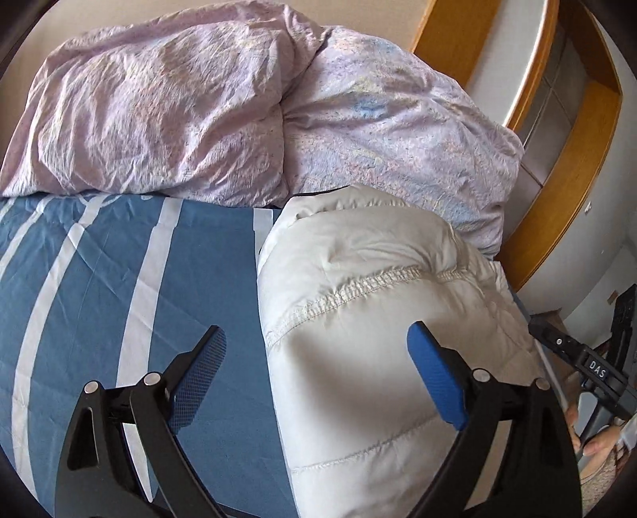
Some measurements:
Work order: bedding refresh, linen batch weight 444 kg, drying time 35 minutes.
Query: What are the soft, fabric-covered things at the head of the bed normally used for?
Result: Resting your head while sleeping
Query: Depth reading at point [214, 223], in mm?
Result: 297mm, roughly.
Query: What's the as-the-crow-flies distance from the spot at pixel [239, 120] to the blue striped sheet at pixel [120, 279], in mm?
Result: Straight line: 241mm.
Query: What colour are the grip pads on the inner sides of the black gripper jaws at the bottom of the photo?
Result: Blue
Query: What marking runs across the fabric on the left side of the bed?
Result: It has white stripes running along it.
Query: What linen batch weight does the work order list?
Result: The work order lists a linen batch weight of 444 kg.
Query: Which is farther out, the spot at pixel [239, 120] or the blue striped sheet at pixel [120, 279]?
Result: The spot at pixel [239, 120], I'd say.
